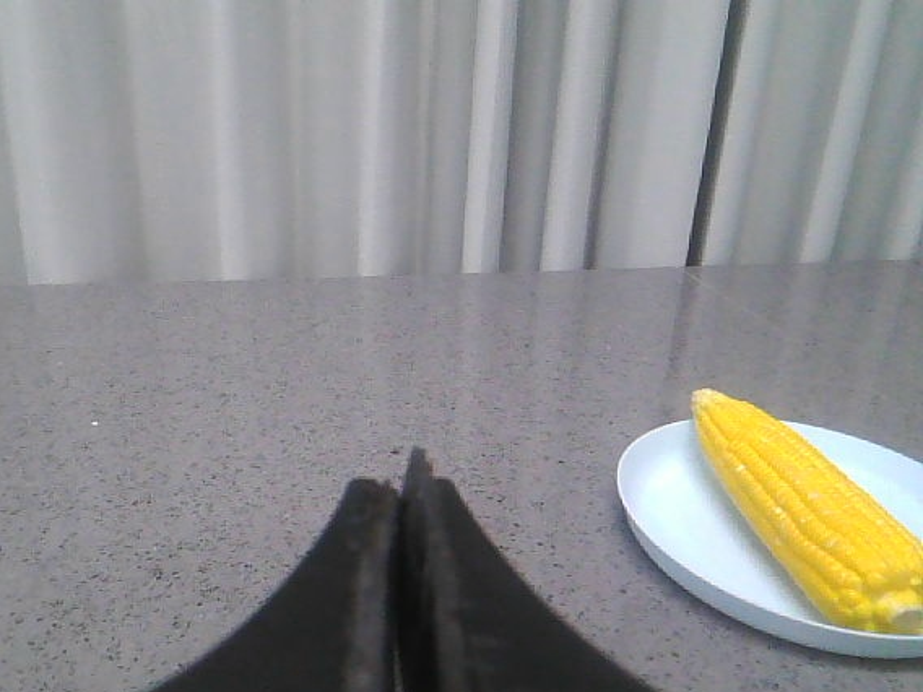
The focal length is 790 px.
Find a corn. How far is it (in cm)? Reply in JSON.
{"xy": [852, 559], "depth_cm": 32.9}
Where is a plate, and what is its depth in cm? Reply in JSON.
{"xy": [671, 494], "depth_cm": 43.0}
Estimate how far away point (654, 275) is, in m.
0.808
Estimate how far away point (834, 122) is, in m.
0.815
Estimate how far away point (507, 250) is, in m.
0.841
